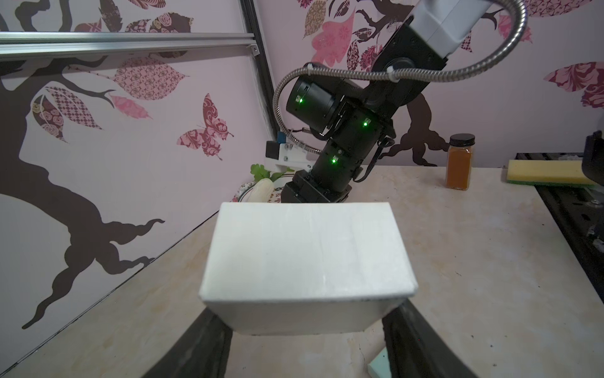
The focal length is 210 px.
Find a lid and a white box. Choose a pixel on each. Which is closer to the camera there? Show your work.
Lid: at (460, 139), depth ≈ 43.4 cm
White box: at (309, 269), depth ≈ 6.6 cm
Comparison: 6.6 < 43.4
Answer: white box
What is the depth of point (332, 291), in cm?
6.3
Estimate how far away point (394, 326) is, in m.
0.079
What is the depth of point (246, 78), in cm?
71.8
